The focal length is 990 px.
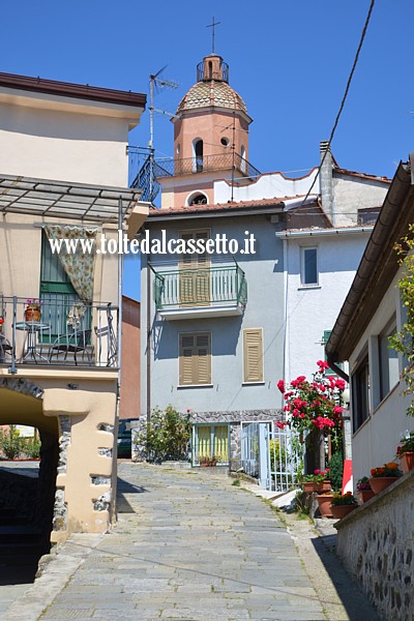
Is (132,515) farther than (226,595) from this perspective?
Yes

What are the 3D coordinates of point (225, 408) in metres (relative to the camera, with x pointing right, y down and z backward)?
(0.55, 2.97, -30.09)

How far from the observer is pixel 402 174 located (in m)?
8.81

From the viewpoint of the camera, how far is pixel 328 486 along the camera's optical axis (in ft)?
55.0

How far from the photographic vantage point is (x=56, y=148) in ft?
58.4

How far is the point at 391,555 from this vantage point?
364 inches

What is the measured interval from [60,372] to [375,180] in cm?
2125

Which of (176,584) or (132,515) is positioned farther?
(132,515)

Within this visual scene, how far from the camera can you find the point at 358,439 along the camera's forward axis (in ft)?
50.8

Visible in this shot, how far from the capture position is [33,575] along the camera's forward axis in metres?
16.2

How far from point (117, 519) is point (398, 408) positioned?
23.1 ft

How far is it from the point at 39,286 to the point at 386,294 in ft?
23.7

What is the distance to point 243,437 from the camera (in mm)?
25641

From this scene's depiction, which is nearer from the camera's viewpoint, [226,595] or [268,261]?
[226,595]

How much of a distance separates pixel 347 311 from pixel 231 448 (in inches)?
617

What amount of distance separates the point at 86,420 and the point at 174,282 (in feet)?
50.3

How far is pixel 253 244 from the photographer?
101 ft

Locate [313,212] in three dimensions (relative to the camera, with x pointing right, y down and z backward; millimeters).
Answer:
(3421, -3154, -31969)

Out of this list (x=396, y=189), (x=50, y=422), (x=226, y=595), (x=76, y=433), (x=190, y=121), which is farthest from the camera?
(x=190, y=121)

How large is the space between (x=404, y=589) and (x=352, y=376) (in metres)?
7.94

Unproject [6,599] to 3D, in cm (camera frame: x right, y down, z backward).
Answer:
(-267, 385, -1320)

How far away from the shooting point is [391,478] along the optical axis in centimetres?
994

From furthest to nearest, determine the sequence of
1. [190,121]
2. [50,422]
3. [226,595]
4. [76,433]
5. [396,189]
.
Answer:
[190,121] → [50,422] → [76,433] → [226,595] → [396,189]
